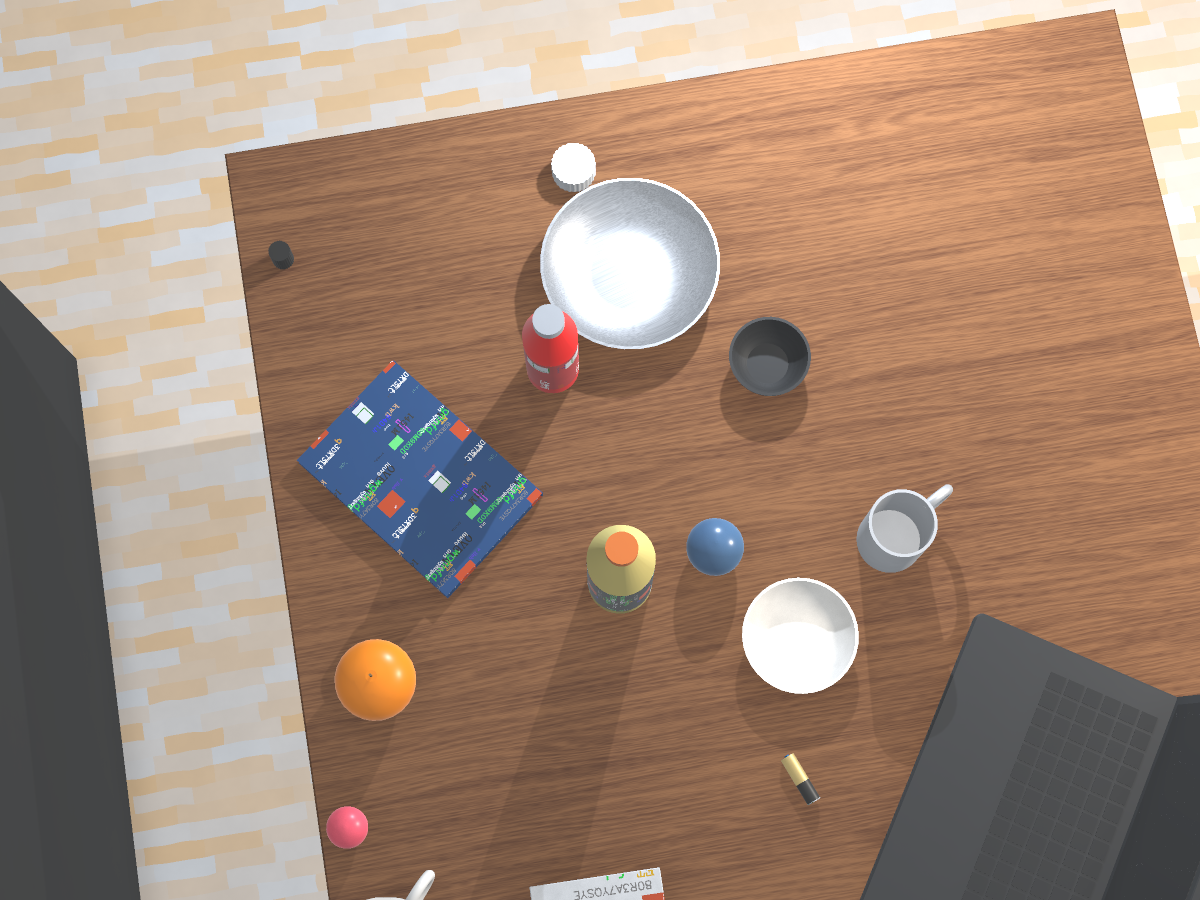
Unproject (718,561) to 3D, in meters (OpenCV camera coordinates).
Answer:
(0.115, 0.108, 1.902)

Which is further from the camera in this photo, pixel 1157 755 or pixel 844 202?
pixel 844 202

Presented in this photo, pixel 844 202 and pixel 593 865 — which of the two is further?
pixel 844 202

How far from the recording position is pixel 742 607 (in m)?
1.94

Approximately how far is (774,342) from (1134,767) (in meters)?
0.55

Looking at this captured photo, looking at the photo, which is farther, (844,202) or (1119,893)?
(844,202)

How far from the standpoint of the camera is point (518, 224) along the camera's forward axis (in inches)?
80.01

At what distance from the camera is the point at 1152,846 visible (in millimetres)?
1807

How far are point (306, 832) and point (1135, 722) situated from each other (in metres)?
1.11

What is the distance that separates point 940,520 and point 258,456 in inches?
41.14

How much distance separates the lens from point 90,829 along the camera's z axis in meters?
2.31

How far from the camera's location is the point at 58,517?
241.2 centimetres

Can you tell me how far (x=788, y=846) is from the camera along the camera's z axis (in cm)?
189.1

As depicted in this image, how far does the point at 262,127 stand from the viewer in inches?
107.77

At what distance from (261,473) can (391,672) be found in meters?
0.83

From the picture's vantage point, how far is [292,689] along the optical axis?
2562mm

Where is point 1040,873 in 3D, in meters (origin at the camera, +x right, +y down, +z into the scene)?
(0.421, 0.405, 1.872)
